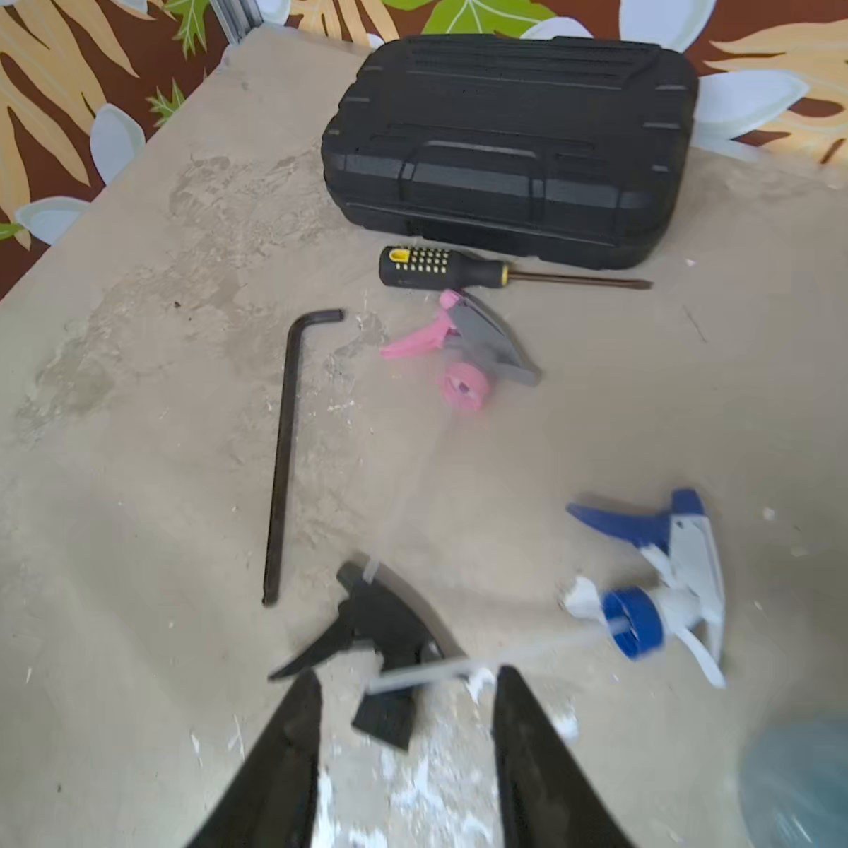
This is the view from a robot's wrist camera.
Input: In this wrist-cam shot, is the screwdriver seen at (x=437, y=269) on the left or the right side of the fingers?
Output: Right
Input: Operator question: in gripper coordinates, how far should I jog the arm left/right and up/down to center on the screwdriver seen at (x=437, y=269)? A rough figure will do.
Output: Right: 2 cm, up: 3 cm
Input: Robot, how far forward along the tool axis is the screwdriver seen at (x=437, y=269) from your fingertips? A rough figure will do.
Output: ~29 cm
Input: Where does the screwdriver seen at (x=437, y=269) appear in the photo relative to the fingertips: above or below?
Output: Above
